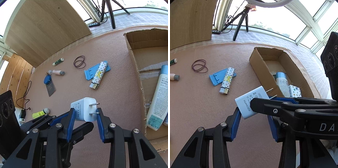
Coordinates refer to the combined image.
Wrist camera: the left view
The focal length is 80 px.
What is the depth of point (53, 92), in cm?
32.2
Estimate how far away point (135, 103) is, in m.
0.155
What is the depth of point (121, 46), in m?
0.212
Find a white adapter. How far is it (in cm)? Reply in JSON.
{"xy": [85, 110], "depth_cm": 11.0}
